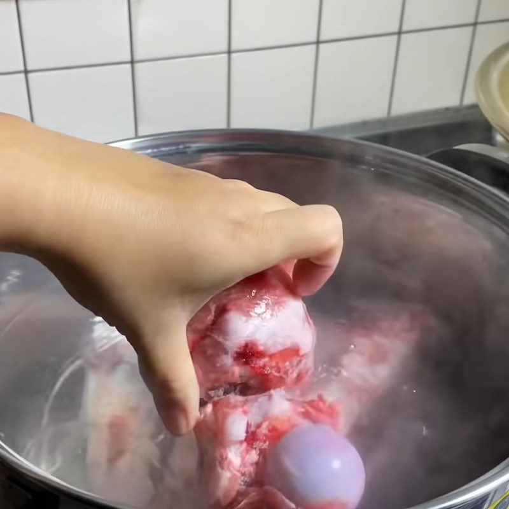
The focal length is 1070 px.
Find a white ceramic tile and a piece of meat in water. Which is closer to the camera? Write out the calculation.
White ceramic tile: at (84, 101), depth ≈ 97.9 cm
Piece of meat in water: at (252, 338), depth ≈ 70.9 cm
Depths: 70.9 < 97.9
Closer to the camera: piece of meat in water
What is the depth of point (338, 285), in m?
0.954
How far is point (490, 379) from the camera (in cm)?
83.8
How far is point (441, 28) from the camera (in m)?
1.122
